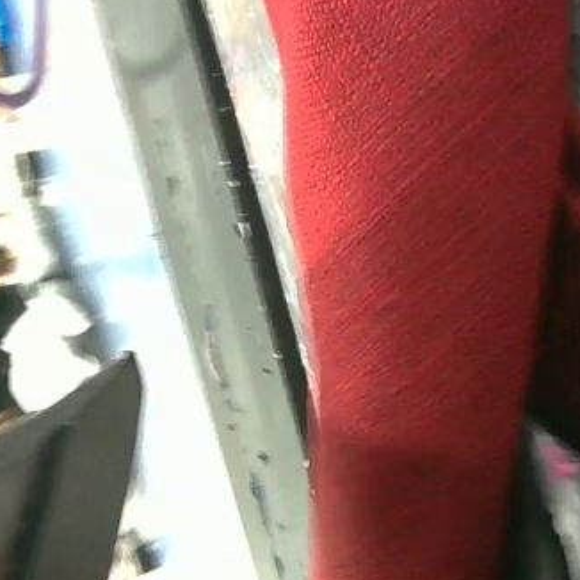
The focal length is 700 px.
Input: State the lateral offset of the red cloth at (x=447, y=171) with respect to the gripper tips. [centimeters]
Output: 2 right
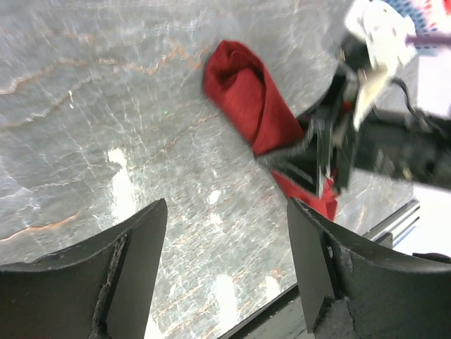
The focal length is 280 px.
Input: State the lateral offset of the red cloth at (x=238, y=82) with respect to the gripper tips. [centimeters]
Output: 1 right
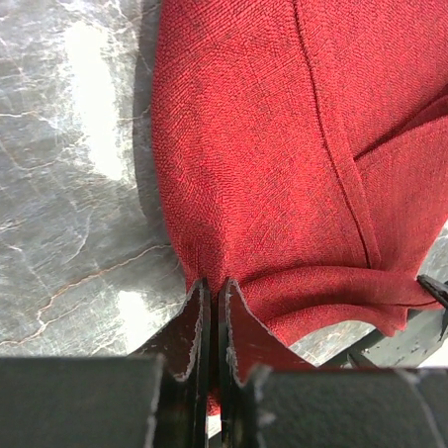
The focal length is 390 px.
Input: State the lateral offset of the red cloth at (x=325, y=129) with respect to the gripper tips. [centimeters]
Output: 5 right
